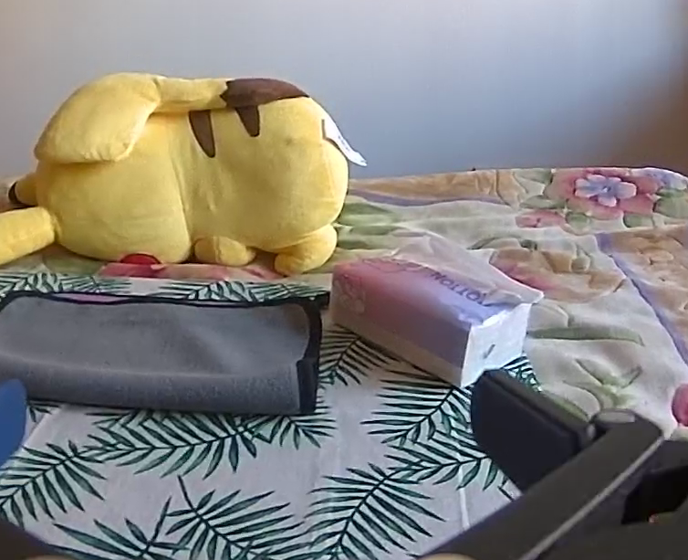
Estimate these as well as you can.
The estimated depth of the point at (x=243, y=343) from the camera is 21.5in.
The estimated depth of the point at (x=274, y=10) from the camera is 65.0in.
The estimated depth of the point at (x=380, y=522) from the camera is 14.8in.
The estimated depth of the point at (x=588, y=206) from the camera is 38.2in.
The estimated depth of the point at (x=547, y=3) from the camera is 64.0in.
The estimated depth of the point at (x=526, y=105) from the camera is 68.1in.
